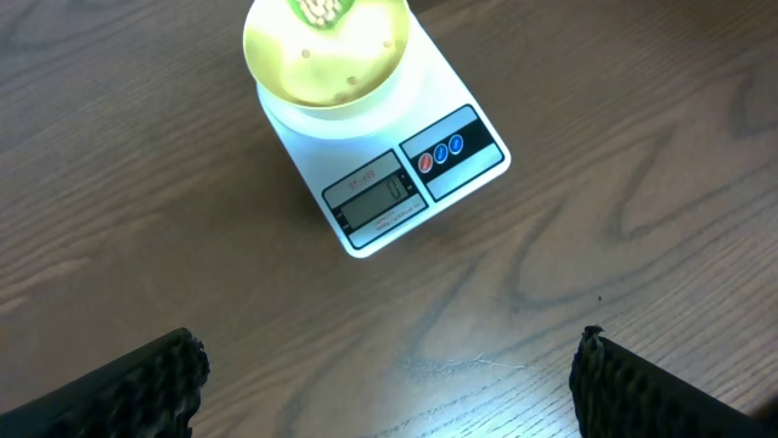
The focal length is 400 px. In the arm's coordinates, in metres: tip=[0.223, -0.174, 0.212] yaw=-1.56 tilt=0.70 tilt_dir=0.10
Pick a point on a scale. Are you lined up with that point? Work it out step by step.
Scale: pixel (395, 157)
Spot straight below the gripper: (409, 329)
Error right in the picture ~ -0.011 m
Error up in the picture ~ 0.133 m
Picture right, in the arm's axes = (cos(yaw), sin(yaw)) = (cos(-1.56), sin(-1.56)) = (0.011, -1.000)
Picture up, in the arm's axes = (-sin(yaw), cos(yaw)) = (1.000, 0.011)
Move = error right * picture right + error up * picture up = -0.011 * (0.011, -1.000) + 0.133 * (1.000, 0.011) = (0.133, 0.012) m
Target = tip + move = (0.223, -0.174) + (0.133, 0.012) = (0.356, -0.162) m
Length of the move = sqrt(0.133**2 + 0.012**2) = 0.134 m
Lined up (within 0.02 m)? 0.134 >= 0.02, so no
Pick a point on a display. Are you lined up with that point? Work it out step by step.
Display: pixel (387, 194)
Spot straight below the gripper: (409, 329)
Error right in the picture ~ -0.017 m
Error up in the picture ~ 0.104 m
Picture right, in the arm's axes = (cos(yaw), sin(yaw)) = (cos(-1.56), sin(-1.56)) = (0.011, -1.000)
Picture up, in the arm's axes = (-sin(yaw), cos(yaw)) = (1.000, 0.011)
Move = error right * picture right + error up * picture up = -0.017 * (0.011, -1.000) + 0.104 * (1.000, 0.011) = (0.104, 0.018) m
Target = tip + move = (0.223, -0.174) + (0.104, 0.018) = (0.327, -0.156) m
Length of the move = sqrt(0.104**2 + 0.018**2) = 0.106 m
Lined up (within 0.02 m)? 0.106 >= 0.02, so no
